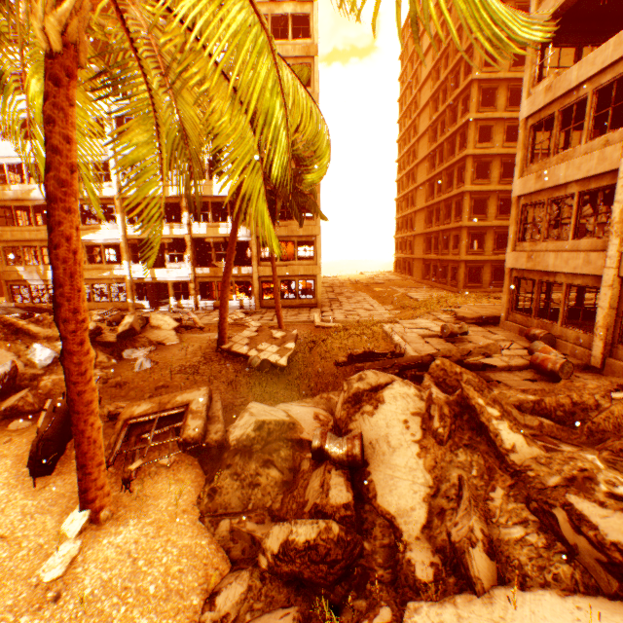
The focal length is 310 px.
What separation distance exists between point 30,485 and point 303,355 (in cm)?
894

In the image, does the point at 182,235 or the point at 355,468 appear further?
the point at 182,235

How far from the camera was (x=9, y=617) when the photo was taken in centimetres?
356

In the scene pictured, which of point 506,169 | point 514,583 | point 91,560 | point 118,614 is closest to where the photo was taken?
point 514,583

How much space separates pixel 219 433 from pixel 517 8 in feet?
127

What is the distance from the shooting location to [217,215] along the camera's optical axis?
30516 millimetres

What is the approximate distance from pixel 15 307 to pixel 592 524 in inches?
1052

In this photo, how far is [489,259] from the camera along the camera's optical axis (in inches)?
1153

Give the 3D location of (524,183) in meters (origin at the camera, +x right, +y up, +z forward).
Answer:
(8.66, 5.21, 12.69)

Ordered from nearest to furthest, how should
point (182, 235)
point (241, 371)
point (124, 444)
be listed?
point (124, 444), point (241, 371), point (182, 235)

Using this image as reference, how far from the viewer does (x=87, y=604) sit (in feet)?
12.3

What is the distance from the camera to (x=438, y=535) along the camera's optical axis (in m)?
4.09

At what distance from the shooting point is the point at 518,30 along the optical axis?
7.80 ft

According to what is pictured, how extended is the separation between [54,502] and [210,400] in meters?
2.92

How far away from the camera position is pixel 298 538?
390 centimetres

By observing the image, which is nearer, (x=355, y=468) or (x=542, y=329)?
(x=355, y=468)

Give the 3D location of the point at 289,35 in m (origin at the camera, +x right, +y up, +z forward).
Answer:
(-1.51, 18.96, 21.41)

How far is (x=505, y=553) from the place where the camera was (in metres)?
3.54

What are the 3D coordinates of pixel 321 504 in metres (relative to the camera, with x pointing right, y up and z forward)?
(0.15, -2.77, 4.47)

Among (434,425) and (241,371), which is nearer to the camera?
(434,425)

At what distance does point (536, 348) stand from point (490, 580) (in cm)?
832

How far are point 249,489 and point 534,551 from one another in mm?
4080

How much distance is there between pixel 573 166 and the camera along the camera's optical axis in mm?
10258
